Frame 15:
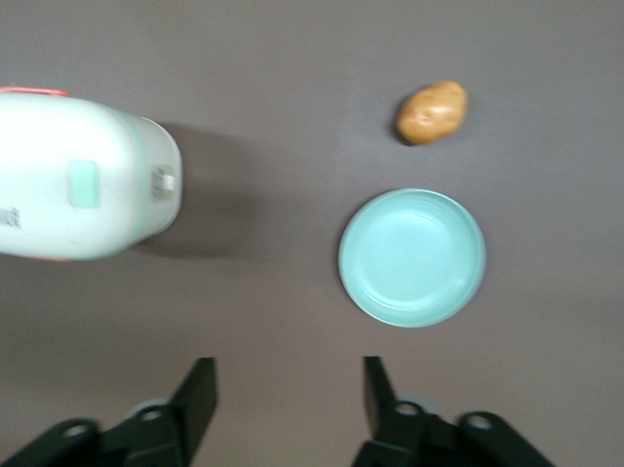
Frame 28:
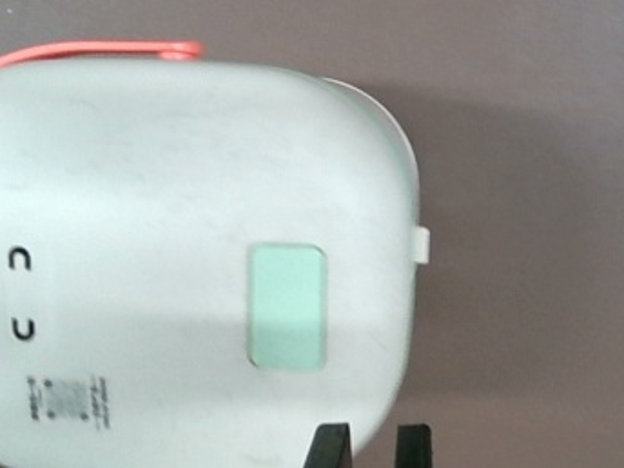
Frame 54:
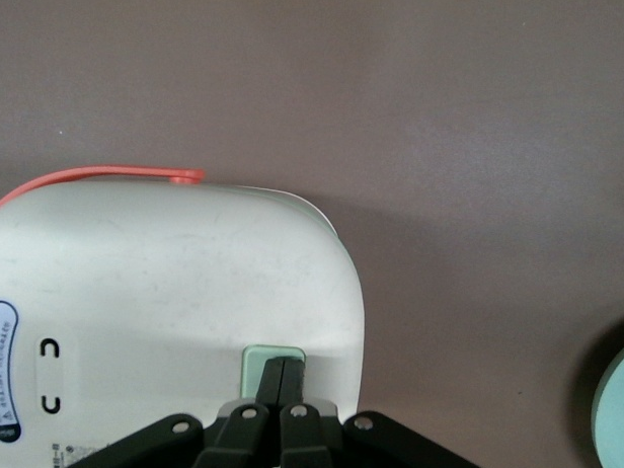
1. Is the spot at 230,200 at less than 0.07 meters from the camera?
no
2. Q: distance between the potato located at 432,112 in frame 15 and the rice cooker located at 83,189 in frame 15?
Roughly 0.391 meters in a straight line.
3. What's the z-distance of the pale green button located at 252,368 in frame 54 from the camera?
Depth: 0.157 meters.
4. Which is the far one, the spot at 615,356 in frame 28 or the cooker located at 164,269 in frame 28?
The spot at 615,356 in frame 28 is further away.
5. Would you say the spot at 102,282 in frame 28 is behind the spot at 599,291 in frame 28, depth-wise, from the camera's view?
no
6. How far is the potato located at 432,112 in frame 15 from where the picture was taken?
It's about 0.456 meters away.
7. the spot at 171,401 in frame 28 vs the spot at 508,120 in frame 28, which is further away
The spot at 508,120 in frame 28.
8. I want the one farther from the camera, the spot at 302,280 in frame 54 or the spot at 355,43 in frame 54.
That's the spot at 355,43 in frame 54.
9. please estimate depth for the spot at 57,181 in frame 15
Estimated at 0.349 meters.
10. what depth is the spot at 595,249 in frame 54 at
It's roughly 0.331 meters from the lens.
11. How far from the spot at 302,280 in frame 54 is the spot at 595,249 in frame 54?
roughly 0.301 meters
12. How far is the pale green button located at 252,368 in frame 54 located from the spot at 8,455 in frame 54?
My estimate is 0.114 meters.
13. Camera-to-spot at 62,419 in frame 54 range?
About 0.163 meters from the camera.
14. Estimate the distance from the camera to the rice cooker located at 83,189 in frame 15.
It's roughly 0.352 meters from the lens.
